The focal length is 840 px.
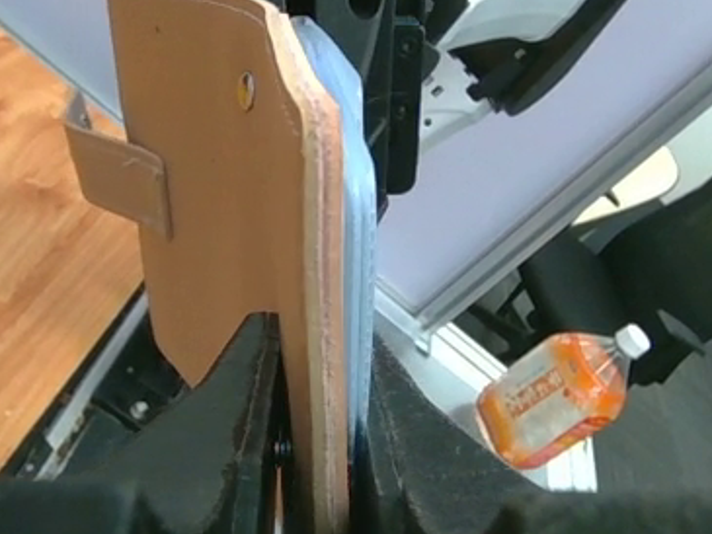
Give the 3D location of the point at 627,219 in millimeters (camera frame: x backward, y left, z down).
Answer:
(-2780, -883, -160)

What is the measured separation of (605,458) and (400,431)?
2.989 meters

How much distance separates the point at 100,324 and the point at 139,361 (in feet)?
0.143

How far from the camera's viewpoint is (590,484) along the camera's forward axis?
3.367 feet

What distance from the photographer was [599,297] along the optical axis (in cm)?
255.7

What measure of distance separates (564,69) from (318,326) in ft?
1.658

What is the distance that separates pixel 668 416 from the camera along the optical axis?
11.477 feet

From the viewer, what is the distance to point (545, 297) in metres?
2.369

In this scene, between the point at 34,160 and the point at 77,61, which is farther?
the point at 77,61

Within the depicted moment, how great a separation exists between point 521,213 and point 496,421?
0.751 feet

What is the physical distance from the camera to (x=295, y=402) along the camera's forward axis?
4.53 inches

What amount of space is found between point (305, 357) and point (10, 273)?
593mm

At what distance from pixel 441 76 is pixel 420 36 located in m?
0.357

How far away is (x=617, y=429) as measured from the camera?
10.187 feet

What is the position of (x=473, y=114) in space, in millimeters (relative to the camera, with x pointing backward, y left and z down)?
(-581, -80, -106)

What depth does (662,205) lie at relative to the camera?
2.854 m

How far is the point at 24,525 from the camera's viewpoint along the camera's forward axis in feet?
0.109

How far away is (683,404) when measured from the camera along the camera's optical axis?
12.129 feet

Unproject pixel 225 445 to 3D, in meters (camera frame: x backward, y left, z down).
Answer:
(-0.086, 0.013, 0.018)
